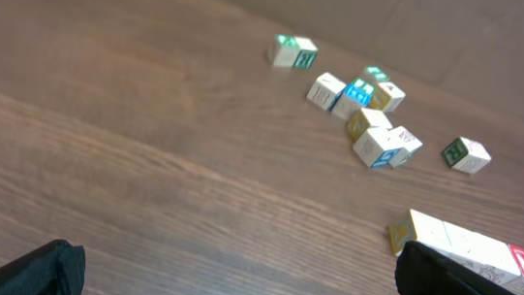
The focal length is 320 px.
A gripper closing on the T-lettered cube near (465, 154) needs an opening of about four centimetres.
At full length, the letter cube near (292, 52) measures close to seven centimetres.
The breadth of the letter cube near (292, 52) is about four centimetres.
In the real scene, the letter cube near (292, 52) and the T-lettered cube near (465, 154) are separated by twenty-four centimetres, point to point.
